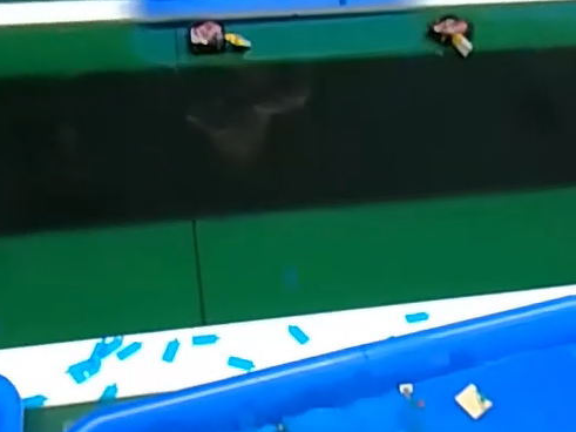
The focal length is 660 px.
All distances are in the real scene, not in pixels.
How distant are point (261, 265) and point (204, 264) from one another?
0.301 feet

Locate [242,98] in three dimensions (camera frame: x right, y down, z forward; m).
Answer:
(-0.065, -0.167, 0.936)

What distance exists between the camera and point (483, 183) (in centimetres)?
106.0

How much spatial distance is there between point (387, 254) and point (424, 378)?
0.700m

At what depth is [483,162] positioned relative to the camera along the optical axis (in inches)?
41.87

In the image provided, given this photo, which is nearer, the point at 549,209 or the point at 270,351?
the point at 270,351

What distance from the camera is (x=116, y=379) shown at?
14.96 inches

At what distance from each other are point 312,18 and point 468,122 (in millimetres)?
417

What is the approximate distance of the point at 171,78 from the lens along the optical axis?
0.966 meters

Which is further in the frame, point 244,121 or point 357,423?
point 244,121

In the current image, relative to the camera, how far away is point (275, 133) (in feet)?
3.469

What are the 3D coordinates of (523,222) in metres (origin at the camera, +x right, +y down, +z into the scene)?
(0.356, 0.010, 1.005)

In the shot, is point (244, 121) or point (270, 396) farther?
point (244, 121)

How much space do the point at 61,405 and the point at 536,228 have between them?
805mm

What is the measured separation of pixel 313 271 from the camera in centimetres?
108.0

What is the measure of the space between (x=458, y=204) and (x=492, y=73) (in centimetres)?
21.0

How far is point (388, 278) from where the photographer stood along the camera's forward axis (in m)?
1.078

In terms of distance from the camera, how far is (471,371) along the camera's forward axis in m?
0.386

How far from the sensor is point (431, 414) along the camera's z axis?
0.369 meters

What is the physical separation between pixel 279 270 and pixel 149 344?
67.8 centimetres

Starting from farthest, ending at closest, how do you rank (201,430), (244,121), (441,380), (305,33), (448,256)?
(448,256), (244,121), (305,33), (441,380), (201,430)

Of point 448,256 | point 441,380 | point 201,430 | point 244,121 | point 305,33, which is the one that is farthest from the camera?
point 448,256

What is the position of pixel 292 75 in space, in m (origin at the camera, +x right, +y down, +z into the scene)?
(0.006, -0.196, 0.924)
